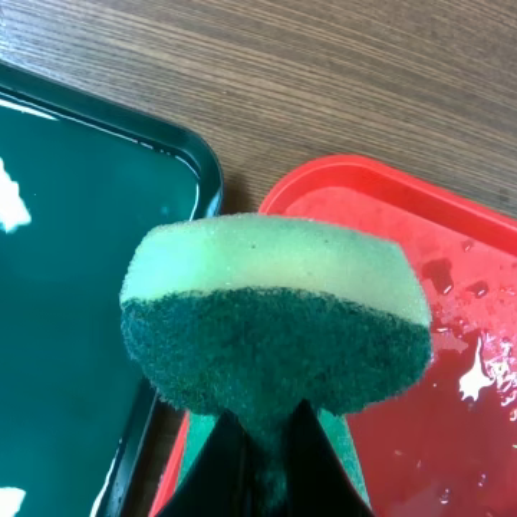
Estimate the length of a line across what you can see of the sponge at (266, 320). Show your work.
Actual span ≈ 4.8 cm
Opposite edges: (173, 404), (363, 235)
Span in pixels = √((363 − 173)² + (404 − 235)²) = 254 px
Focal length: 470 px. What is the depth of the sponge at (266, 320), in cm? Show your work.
Depth = focal length × actual span / span in pixels = 470 × 4.8 / 254 = 8.9 cm
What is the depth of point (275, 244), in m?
0.083
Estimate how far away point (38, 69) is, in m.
0.218
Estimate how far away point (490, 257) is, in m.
0.266
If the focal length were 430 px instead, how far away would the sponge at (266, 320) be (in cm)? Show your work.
Depth = focal length × actual span / span in pixels = 430 × 4.8 / 254 = 8.1 cm
